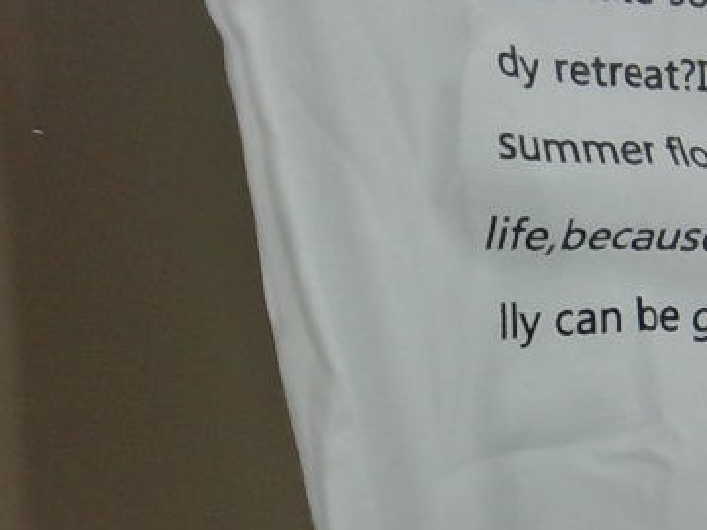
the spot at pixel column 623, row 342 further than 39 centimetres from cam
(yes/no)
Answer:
no
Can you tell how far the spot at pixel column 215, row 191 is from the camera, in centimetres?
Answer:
20.7 centimetres or so.
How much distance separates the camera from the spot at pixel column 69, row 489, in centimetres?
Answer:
Around 19.7 centimetres.
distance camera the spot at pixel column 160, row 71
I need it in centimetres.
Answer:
It's 20.5 centimetres away.
